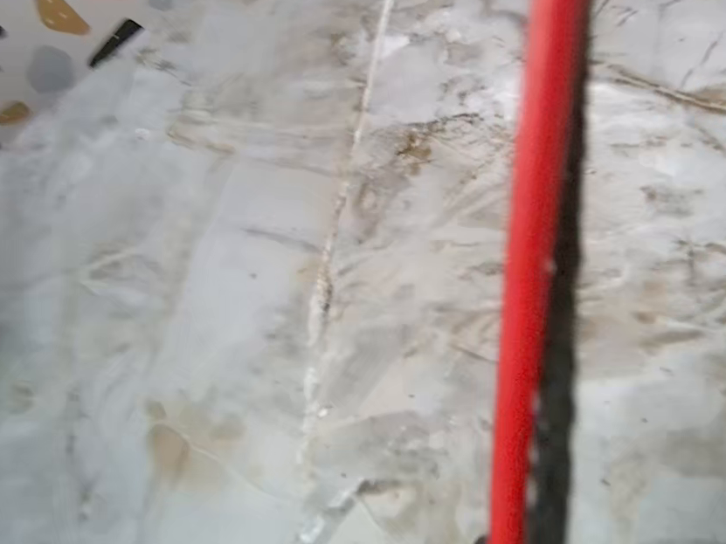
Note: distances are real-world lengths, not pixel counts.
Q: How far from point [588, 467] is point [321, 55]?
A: approximately 27.1 cm
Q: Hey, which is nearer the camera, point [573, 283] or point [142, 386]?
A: point [573, 283]
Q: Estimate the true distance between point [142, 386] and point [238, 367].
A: approximately 5.0 cm
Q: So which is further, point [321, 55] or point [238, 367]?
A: point [321, 55]
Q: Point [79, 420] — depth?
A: approximately 29.7 cm
